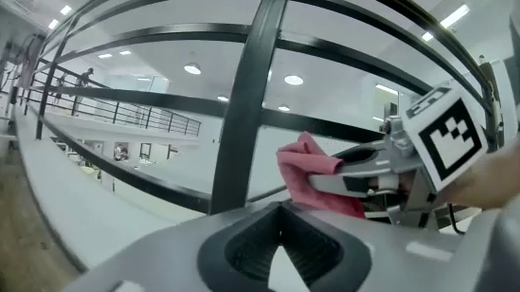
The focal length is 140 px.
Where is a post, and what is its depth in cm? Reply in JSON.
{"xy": [249, 83], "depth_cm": 24.2}
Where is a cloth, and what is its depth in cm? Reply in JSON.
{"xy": [307, 173], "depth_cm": 17.8}
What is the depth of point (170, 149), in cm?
697.3
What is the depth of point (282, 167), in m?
0.19
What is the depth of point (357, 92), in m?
2.98
